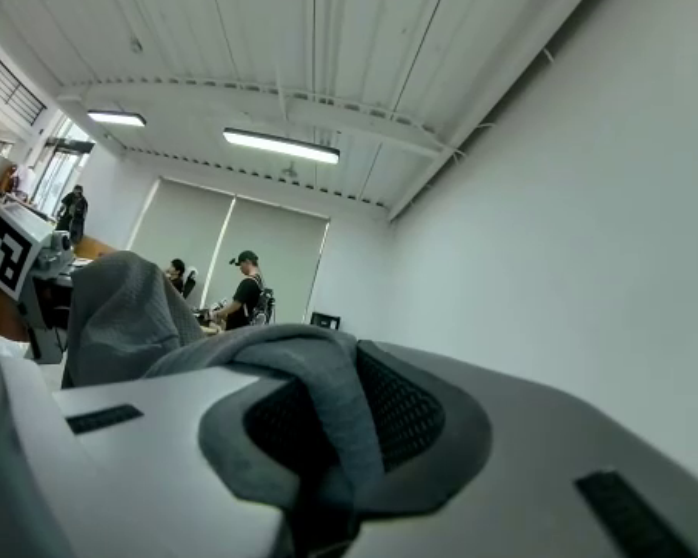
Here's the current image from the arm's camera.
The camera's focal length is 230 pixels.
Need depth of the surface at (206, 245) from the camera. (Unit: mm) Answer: 3539
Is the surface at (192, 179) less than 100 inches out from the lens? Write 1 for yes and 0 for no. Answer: 0
